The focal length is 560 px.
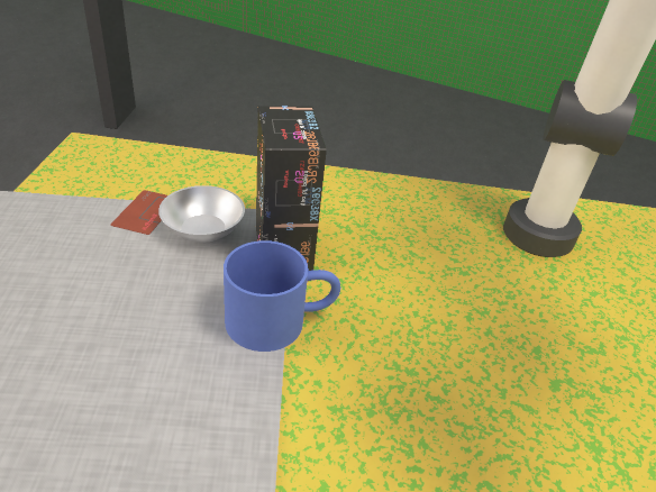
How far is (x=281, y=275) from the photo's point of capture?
1.941 feet

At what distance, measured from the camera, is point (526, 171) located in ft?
8.528

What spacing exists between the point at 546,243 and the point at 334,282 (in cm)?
30.7

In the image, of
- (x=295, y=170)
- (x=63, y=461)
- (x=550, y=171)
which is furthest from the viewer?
(x=550, y=171)

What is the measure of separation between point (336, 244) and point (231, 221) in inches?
5.29

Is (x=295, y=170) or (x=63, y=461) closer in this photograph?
(x=63, y=461)

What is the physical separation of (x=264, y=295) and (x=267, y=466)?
14.6 cm

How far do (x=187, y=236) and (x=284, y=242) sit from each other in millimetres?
120

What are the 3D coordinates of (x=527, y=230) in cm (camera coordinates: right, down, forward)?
(25.1, -1.9, 71.1)

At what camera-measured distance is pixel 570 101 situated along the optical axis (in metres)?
0.621

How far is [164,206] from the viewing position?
2.226 ft

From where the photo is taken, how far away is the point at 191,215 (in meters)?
0.709

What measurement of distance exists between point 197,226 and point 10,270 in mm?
213

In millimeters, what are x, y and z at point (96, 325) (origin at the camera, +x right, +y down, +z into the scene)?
(-236, 80, 558)

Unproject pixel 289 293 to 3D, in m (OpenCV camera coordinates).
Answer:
(-0.036, 0.044, 0.515)

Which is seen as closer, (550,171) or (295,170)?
(295,170)

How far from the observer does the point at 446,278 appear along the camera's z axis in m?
0.673

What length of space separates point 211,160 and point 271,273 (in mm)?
309

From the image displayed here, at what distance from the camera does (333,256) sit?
0.684 meters

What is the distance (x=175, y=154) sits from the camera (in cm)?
83.6

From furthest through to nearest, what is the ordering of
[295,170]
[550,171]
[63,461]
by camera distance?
[550,171], [295,170], [63,461]

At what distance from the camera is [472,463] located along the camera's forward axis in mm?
484
